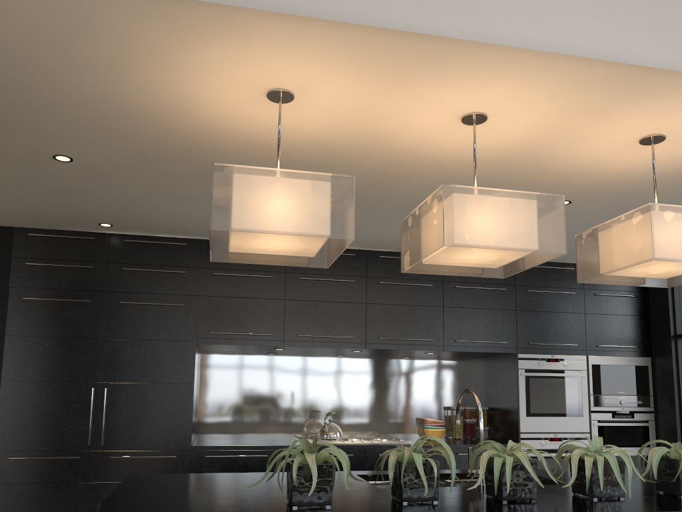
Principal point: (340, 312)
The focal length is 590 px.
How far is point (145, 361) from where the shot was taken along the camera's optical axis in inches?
185

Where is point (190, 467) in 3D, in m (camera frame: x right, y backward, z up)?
(-1.20, -4.68, -1.24)

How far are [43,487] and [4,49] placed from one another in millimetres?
3332

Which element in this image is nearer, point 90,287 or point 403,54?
point 403,54

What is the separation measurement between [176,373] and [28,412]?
44.2 inches

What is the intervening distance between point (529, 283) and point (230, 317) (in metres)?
2.78

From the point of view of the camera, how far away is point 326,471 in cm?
204

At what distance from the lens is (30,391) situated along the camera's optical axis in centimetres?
450

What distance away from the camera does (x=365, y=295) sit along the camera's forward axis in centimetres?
516

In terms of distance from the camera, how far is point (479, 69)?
232cm

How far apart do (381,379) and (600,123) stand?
3506 mm

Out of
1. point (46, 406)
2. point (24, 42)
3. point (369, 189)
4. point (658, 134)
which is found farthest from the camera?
point (46, 406)

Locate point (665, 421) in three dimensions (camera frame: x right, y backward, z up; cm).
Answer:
(303, -550, -102)

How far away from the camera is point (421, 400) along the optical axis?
586cm

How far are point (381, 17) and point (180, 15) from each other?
2.28 ft

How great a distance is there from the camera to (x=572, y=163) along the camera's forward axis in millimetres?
3255

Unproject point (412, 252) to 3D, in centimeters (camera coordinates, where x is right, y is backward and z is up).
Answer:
(33, -269, 27)

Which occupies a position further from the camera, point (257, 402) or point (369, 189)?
point (257, 402)

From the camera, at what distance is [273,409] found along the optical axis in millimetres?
5542

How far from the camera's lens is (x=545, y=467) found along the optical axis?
2216 millimetres

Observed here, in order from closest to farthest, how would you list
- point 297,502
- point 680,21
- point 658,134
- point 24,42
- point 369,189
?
point 297,502 < point 24,42 < point 680,21 < point 658,134 < point 369,189

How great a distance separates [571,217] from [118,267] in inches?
138

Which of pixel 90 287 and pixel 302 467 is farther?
pixel 90 287
